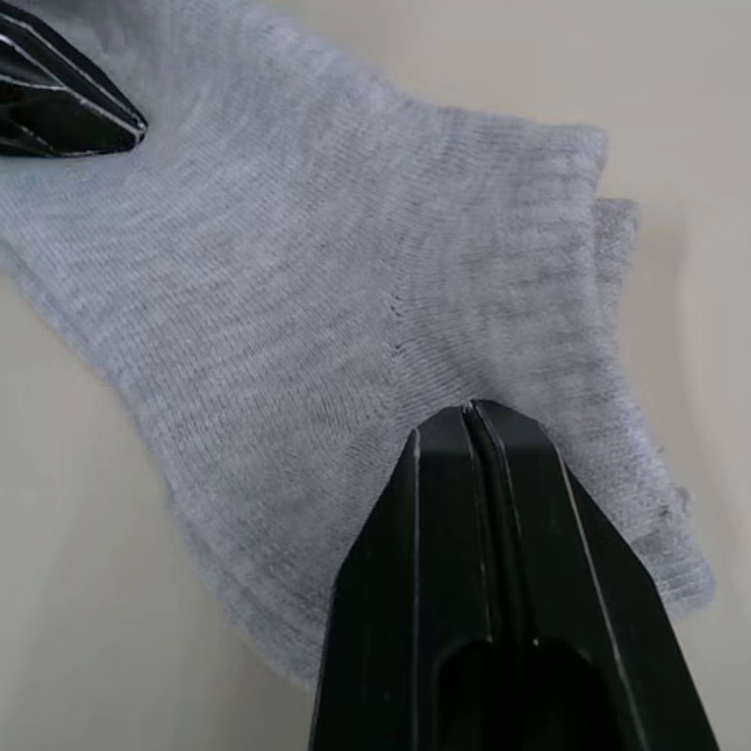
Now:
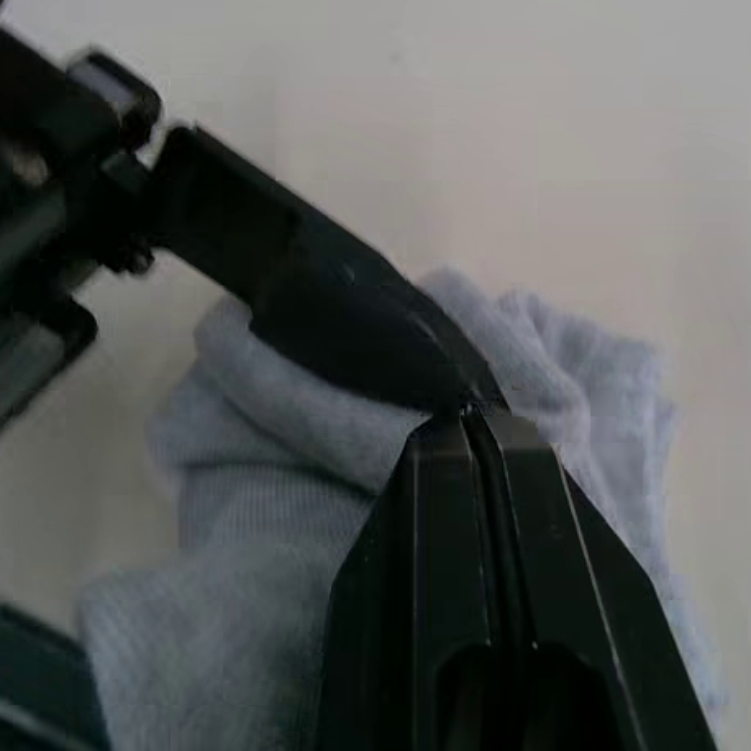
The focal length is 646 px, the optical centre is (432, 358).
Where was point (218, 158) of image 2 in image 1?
moved
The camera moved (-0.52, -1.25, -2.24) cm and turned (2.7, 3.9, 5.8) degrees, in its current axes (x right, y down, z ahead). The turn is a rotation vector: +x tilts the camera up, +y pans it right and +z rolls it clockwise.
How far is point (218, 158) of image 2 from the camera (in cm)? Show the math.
Match in image 1: it moved, so can't triangulate
Depth by eye ≈ 11.5 cm
